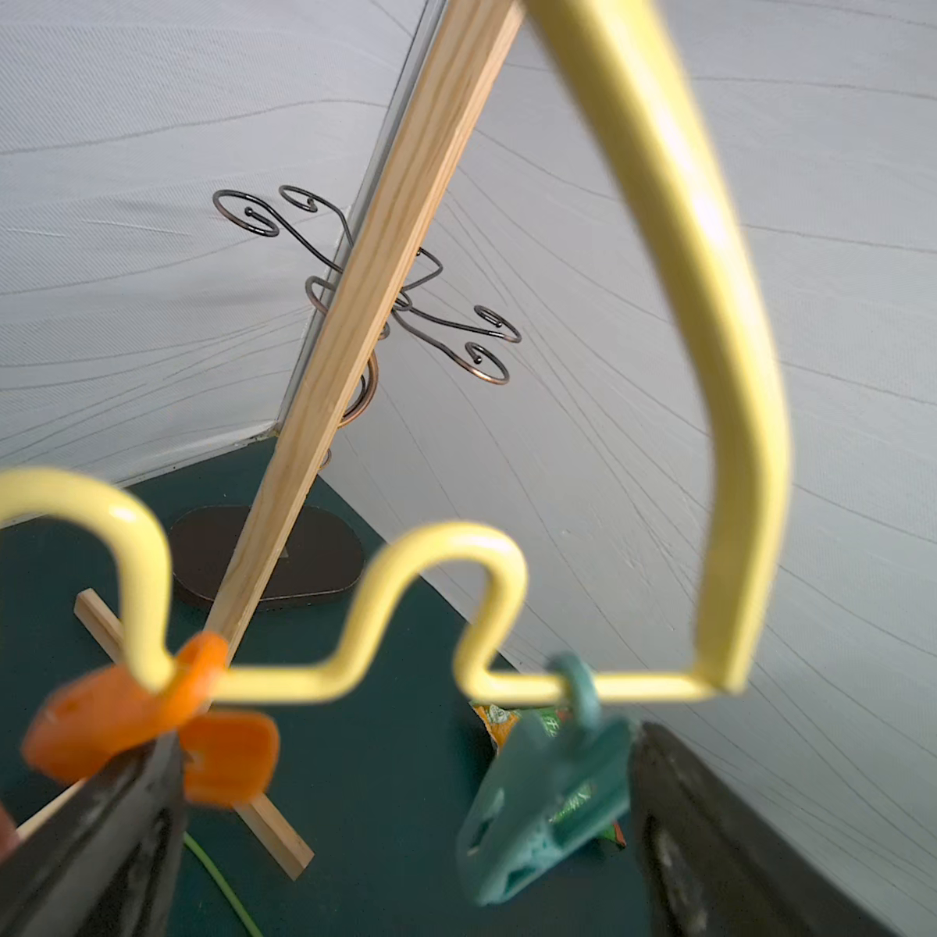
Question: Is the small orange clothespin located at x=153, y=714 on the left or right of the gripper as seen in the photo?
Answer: left

